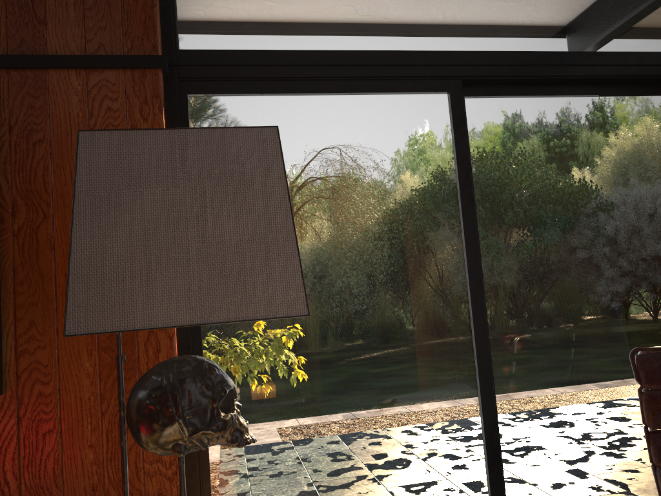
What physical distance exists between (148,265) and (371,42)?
5.47ft

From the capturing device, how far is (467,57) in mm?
2212

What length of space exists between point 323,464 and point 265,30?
1559 mm

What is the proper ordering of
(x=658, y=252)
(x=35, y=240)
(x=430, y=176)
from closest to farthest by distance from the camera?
(x=35, y=240), (x=430, y=176), (x=658, y=252)

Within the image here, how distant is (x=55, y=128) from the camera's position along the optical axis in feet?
6.05

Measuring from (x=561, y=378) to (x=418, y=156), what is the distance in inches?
40.1

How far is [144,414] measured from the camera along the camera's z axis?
32.5 inches

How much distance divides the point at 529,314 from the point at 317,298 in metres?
0.84

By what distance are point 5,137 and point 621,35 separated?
2.37m

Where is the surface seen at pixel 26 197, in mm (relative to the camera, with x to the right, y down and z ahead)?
(-958, -160, 1806)

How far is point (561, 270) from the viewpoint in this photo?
226cm

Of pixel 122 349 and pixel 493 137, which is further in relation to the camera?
pixel 493 137

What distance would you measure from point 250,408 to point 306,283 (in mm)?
465

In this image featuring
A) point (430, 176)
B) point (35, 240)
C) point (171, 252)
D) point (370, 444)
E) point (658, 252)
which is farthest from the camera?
point (658, 252)

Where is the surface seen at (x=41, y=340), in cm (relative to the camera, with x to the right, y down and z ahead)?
(-89, 28, 177)

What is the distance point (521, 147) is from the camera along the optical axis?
2286mm

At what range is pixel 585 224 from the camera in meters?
2.30

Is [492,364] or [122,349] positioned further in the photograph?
[492,364]

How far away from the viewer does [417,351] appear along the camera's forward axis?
6.80 ft

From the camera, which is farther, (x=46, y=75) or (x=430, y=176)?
(x=430, y=176)

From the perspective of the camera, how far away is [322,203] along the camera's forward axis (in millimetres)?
2065

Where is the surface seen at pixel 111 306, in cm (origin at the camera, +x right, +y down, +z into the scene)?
(-28, 8, 74)

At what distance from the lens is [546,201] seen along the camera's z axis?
89.8 inches
